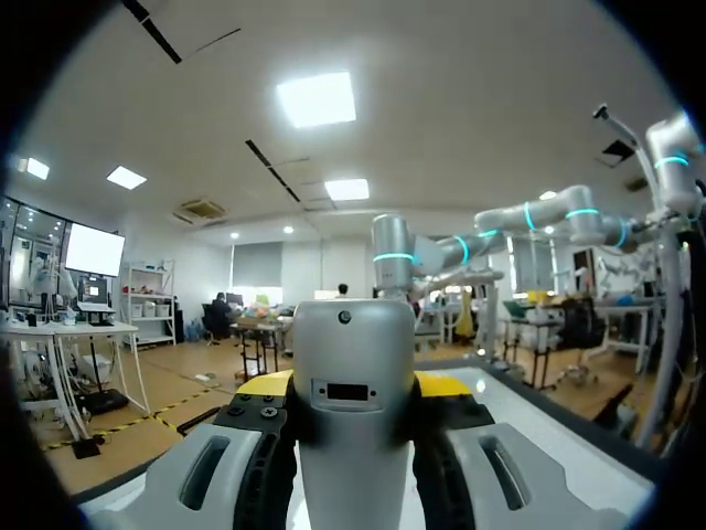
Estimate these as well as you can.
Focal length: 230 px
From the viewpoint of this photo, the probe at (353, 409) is 7.2 cm away.
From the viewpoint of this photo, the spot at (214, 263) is 492.4 cm away.
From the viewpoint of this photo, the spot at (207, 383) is 204.6 cm away.
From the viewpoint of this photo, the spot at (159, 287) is 352.6 cm away.
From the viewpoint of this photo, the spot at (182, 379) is 196.4 cm away.
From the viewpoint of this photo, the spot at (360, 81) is 142.4 cm away.
